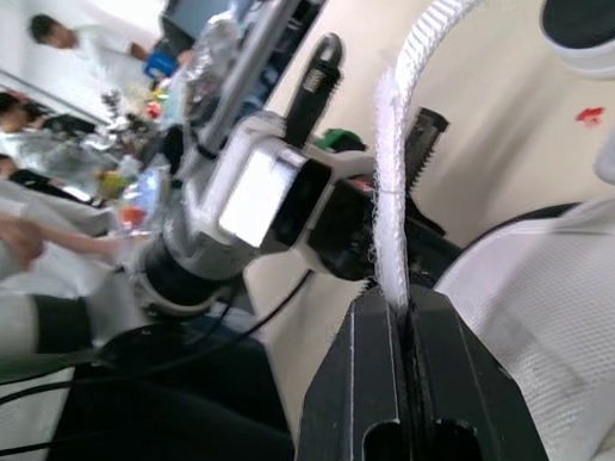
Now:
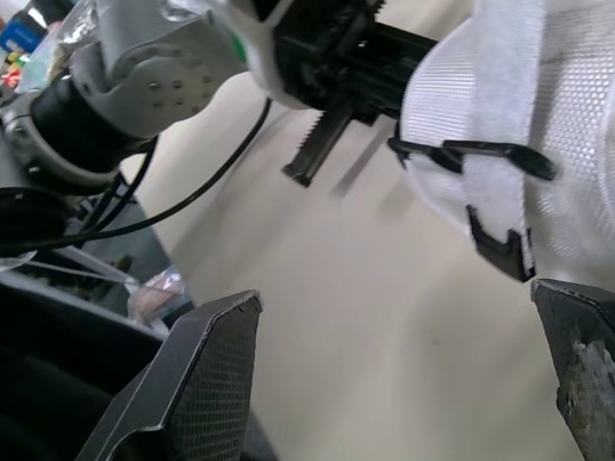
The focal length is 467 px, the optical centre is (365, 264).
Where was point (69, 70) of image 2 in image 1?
[166, 242]
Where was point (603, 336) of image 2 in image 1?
on the gripper
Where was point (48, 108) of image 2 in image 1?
[155, 270]
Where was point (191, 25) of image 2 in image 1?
hidden
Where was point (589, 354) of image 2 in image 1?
on the gripper
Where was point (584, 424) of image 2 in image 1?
on the gripper
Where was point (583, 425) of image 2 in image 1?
on the gripper
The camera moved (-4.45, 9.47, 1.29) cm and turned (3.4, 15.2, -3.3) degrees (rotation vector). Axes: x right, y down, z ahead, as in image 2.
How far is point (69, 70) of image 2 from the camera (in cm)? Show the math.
In image 1: (166, 242)
Lens distortion: small
With the camera's turn undone = (166, 242) rotated by (-3.4, -15.2, 3.3) degrees = (-2, 251)
Shift in y = 251 - 70 = 181 px
Pixels from centre = 251 - 264 = -13 px
Depth = (focal length * move down - pixels from centre * move ahead) / shift = (467 * 9.47 - (-13) * 1.29) / 181 = (4422.49 - (-16.77)) / 181 = 4439.26 / 181 = 24.5 cm
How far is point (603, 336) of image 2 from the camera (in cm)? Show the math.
In image 1: it moves with the camera, so can't triangulate
Depth ≈ 7.3 cm
